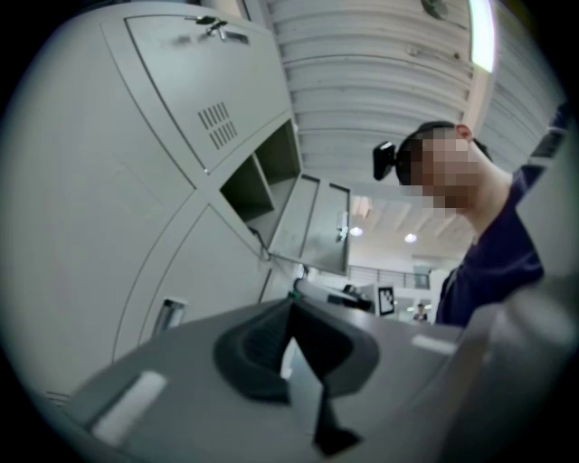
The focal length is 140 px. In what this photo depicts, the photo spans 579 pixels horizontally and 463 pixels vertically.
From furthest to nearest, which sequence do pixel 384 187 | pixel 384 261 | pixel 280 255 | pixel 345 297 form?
pixel 384 261 → pixel 384 187 → pixel 280 255 → pixel 345 297

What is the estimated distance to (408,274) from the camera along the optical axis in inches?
202.21

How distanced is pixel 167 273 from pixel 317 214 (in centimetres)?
46.5

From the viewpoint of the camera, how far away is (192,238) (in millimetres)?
169

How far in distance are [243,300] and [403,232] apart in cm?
554.2

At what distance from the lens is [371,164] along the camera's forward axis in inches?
57.04

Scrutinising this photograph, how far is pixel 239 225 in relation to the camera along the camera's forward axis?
265mm

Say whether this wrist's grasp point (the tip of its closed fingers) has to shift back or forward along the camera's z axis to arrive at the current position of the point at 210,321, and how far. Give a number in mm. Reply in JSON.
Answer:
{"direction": "back", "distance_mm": 46}

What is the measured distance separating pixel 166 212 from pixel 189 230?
41 millimetres

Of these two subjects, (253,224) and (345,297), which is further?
(253,224)

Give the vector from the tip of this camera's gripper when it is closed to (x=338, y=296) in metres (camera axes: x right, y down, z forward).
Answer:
(0.066, 0.047, 0.081)

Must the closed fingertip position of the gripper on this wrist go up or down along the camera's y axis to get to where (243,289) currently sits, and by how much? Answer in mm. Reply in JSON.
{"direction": "down", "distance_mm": 87}

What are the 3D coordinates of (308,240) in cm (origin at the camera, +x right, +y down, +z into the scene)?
(6.0, 3.3, 44.6)

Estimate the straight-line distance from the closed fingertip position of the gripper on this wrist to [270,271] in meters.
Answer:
0.328

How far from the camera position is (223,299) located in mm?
238

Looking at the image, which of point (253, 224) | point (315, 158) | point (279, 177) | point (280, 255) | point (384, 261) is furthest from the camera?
point (384, 261)

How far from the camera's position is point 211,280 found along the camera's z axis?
20.7 cm

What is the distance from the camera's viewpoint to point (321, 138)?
1.398 meters

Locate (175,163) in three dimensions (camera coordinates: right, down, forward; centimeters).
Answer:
(-14.2, -8.3, 12.7)

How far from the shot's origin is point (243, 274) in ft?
0.970

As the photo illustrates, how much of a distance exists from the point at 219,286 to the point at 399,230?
547.5 centimetres

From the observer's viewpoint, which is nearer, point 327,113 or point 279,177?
point 279,177

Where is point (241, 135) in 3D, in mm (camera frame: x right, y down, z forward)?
(-96, -185, 223)

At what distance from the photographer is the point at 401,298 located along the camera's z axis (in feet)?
14.989

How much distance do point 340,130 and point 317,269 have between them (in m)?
1.546

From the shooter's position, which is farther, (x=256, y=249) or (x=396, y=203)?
(x=396, y=203)

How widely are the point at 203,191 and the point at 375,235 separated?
560.8cm
